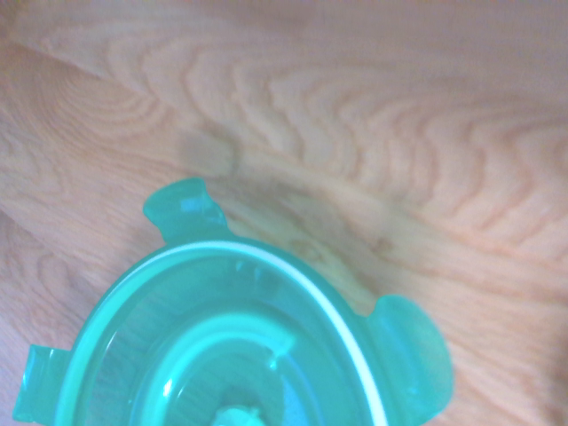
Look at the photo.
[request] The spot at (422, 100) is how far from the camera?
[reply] 20.0cm.
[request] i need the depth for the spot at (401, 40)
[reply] Maybe 20.8cm.
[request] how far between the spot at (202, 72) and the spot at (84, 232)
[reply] Straight line: 10.6cm.
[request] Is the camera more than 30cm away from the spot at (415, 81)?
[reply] no
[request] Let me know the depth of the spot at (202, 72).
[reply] It's 26.1cm away.
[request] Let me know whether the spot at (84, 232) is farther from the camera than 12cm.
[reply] yes
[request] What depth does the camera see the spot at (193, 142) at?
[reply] The camera is 25.8cm from the spot at (193, 142).
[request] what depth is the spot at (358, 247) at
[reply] The depth is 20.3cm.
